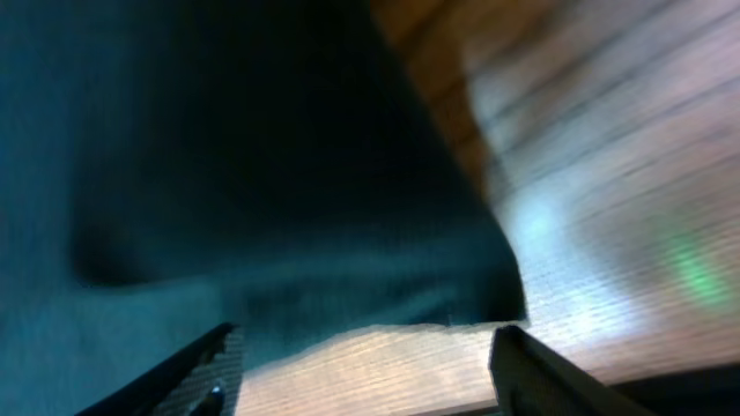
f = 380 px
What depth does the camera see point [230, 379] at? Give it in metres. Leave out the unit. 0.088
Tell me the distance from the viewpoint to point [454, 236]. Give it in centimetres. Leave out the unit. 10.2
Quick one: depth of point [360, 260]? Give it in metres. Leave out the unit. 0.111
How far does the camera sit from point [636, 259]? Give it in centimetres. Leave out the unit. 10.7
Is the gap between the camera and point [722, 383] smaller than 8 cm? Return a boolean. False
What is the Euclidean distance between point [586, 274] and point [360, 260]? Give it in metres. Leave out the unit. 0.069
